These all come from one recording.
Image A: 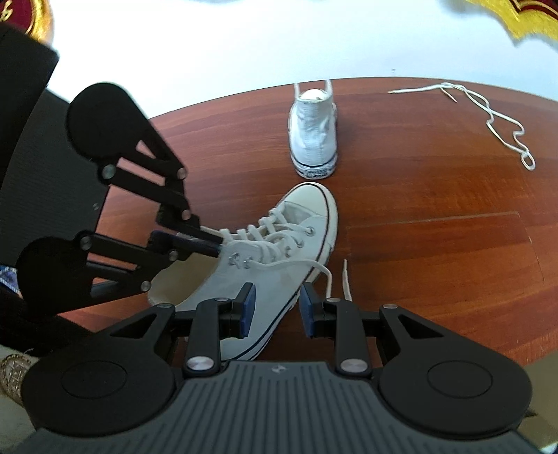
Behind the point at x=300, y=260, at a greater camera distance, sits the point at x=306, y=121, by 2.5 in.
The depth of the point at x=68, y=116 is 3.4 in.
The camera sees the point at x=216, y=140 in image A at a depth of 20.9 in.
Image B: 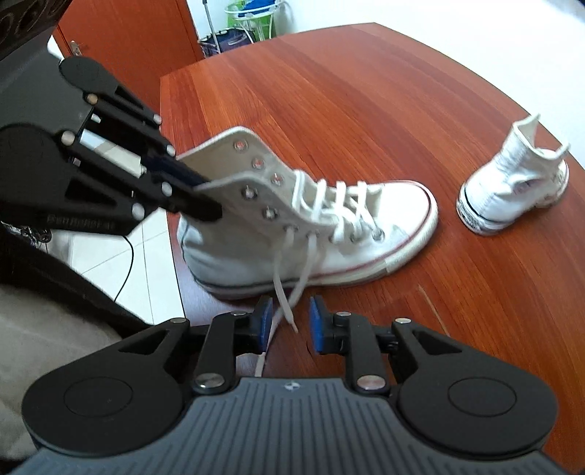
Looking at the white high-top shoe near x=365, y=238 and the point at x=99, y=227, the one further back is the white high-top shoe near x=365, y=238.
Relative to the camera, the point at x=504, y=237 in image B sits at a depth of 9.8 in.
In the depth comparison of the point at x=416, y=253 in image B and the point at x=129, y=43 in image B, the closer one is the point at x=416, y=253 in image B.
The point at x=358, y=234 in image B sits 8.8 in from the camera.
